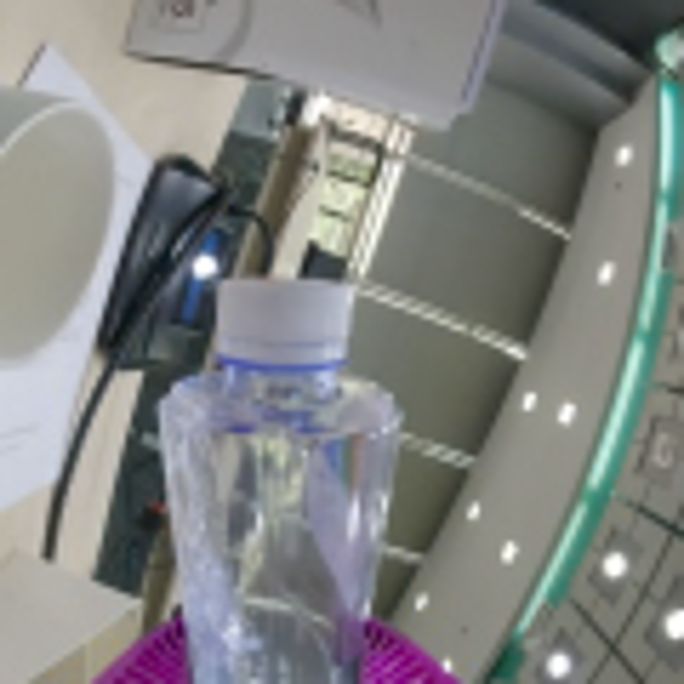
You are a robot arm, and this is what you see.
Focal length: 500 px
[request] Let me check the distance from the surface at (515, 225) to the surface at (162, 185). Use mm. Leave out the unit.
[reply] 5008
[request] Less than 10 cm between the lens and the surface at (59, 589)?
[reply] no
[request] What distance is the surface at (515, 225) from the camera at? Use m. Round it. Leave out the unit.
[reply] 4.87
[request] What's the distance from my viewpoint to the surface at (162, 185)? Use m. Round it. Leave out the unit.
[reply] 0.40
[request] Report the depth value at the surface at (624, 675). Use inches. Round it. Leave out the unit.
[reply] 71
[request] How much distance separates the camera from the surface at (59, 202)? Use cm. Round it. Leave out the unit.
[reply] 15
